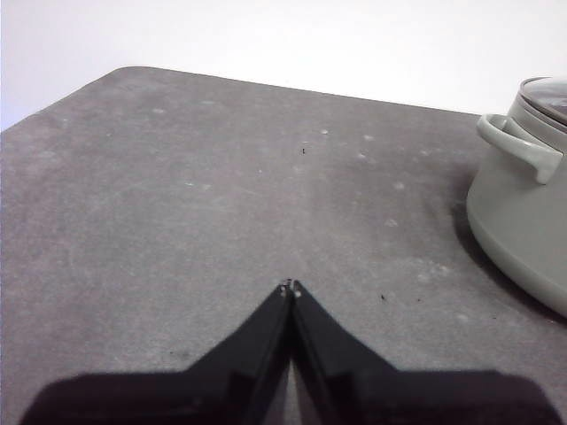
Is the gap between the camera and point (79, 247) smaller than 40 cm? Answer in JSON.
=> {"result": true}
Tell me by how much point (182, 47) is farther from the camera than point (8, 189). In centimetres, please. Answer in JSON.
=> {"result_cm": 37.9}
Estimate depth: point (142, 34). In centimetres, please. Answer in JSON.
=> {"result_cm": 72.4}
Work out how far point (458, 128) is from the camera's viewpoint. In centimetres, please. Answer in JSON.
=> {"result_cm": 66.3}
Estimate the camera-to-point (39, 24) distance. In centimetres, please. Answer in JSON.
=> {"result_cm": 71.7}
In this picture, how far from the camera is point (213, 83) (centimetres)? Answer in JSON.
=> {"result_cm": 72.9}
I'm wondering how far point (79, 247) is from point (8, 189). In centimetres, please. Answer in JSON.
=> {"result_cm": 11.6}
